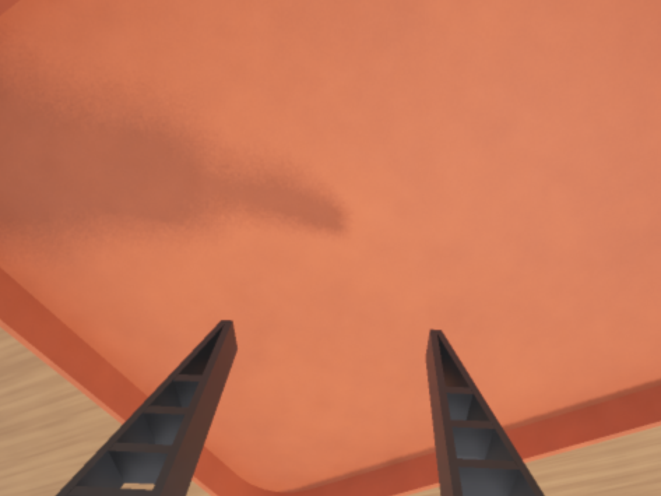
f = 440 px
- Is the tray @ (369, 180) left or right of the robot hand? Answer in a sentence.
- To grasp the tray @ (369, 180), the jaws have to slide right.
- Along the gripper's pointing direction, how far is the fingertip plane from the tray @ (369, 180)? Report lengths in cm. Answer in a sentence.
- Measured along the approach axis, the fingertips are short of the tray @ (369, 180) by 6.3 cm.
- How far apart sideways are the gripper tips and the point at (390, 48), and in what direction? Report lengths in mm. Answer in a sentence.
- With respect to the gripper tips, the lateral displacement of the point at (390, 48) is 18 mm to the right.
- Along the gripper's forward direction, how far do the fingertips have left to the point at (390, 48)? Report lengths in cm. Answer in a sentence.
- Ignoring sideways offset, the point at (390, 48) is ahead of the fingertips along the gripper's pointing direction by 6.5 cm.
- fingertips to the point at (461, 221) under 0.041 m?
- No.
